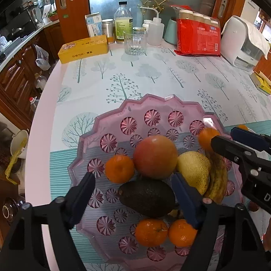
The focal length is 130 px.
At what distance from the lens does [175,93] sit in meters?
0.307

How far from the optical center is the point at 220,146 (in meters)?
0.115

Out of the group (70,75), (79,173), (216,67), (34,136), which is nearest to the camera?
(79,173)

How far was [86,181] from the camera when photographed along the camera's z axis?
0.091 metres

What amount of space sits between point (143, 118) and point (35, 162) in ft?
0.799

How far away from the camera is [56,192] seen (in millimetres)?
190

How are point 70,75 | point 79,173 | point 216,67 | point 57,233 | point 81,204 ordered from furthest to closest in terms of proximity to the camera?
point 216,67 > point 70,75 > point 79,173 > point 81,204 > point 57,233

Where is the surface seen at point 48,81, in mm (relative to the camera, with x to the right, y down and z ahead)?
(-282, -182, 323)

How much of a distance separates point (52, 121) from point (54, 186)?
5.92 inches

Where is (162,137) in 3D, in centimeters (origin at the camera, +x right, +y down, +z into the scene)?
(3.7, 0.3, 17.4)

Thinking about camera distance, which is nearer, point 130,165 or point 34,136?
point 130,165

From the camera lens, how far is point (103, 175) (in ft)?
0.589

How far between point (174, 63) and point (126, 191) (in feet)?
1.363

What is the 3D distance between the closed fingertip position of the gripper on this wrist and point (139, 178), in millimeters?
57

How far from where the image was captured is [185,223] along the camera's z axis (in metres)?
0.131

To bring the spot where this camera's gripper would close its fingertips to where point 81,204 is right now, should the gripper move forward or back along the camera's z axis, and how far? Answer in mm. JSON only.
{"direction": "back", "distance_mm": 53}

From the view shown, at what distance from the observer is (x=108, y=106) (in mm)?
276

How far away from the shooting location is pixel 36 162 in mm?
211

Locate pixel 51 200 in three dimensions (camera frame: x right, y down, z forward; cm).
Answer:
(-15.9, 12.1, 18.2)

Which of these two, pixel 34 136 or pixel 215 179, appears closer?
pixel 215 179

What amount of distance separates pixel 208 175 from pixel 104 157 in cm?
15.4

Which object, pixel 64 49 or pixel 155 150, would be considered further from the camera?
pixel 64 49

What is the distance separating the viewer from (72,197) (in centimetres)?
7.2

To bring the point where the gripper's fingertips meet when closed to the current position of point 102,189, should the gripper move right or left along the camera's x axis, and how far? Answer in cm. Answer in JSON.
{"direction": "left", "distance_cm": 4.4}

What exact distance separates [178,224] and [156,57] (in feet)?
1.536

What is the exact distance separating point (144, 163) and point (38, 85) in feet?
5.157

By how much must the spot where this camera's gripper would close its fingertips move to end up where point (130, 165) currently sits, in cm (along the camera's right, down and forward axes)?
(-0.3, -0.1, 4.1)
